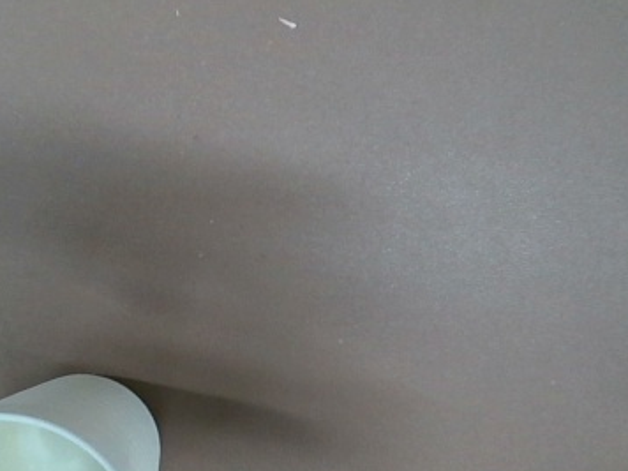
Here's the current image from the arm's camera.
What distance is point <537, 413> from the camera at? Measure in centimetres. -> 25.6 cm
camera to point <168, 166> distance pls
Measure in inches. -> 9.8 in
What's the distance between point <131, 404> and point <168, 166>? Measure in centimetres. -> 8.7 cm
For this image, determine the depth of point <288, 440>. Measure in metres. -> 0.255 m
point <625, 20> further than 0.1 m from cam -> yes
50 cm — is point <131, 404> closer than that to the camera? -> yes
